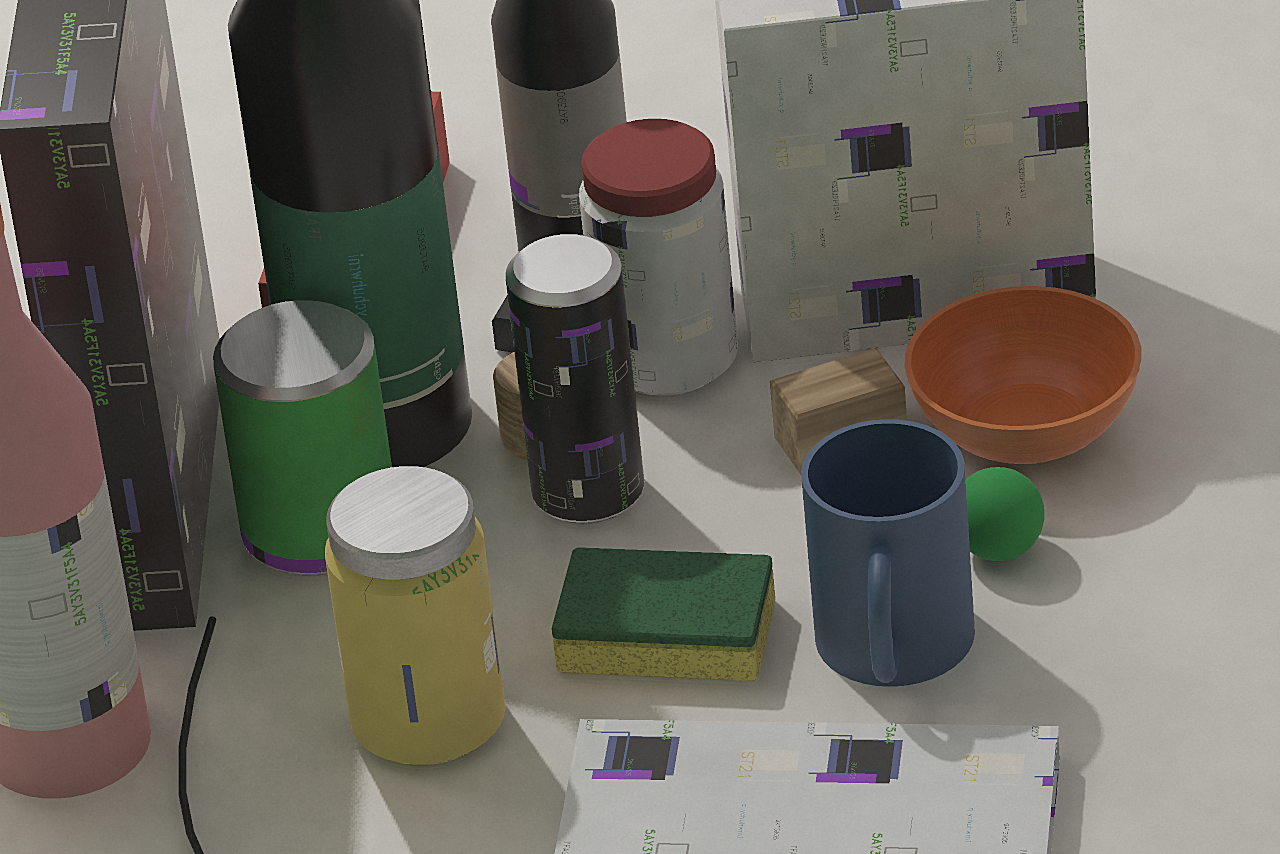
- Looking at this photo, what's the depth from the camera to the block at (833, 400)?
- approximately 2.67 meters
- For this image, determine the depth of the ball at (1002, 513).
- approximately 2.60 meters
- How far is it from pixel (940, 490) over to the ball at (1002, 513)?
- approximately 0.04 meters
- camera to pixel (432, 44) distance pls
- approximately 3.00 meters
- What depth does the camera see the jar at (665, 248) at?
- approximately 2.68 meters
